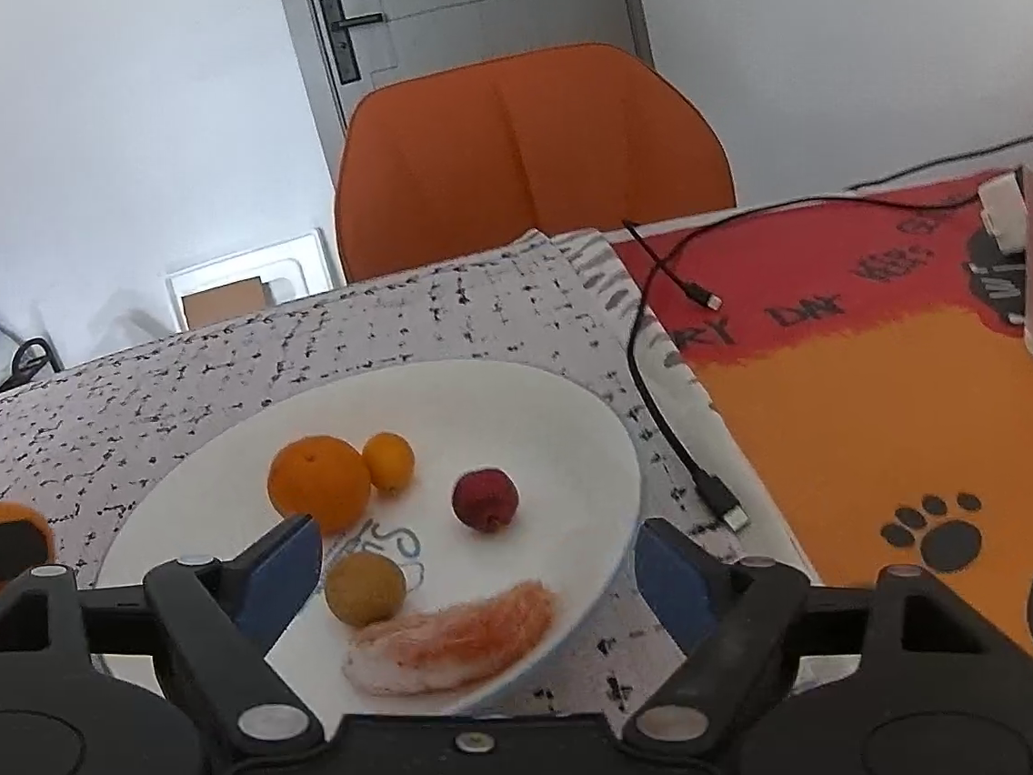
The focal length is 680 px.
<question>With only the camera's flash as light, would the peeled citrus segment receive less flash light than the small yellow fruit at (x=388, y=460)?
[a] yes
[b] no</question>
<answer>b</answer>
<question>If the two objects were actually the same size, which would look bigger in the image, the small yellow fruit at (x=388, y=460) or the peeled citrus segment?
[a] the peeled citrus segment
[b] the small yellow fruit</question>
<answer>a</answer>
